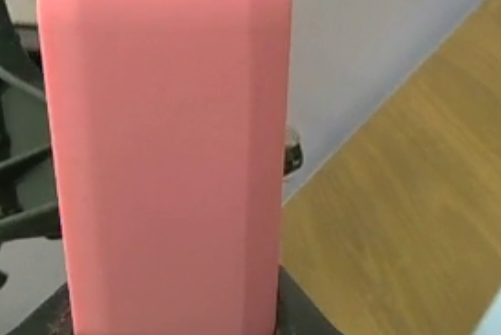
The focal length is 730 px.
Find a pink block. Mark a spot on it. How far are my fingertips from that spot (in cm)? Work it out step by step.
Where the fingertips would meet: at (182, 282), depth ≈ 14.9 cm
Pink block: at (165, 110), depth ≈ 9.0 cm
Ahead = object depth − fingertip depth = 9.0 − 14.9 = -5.9 cm
Right of the fingertips ≈ 0.0 cm
Down from the fingertips ≈ -2.9 cm
Total distance = √(ahead² + right² + down²) = √((-5.9)² + 0.0² + (-2.9)²) = 6.6 cm
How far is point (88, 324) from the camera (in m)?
0.106
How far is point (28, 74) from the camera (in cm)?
27.2
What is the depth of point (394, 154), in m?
0.607
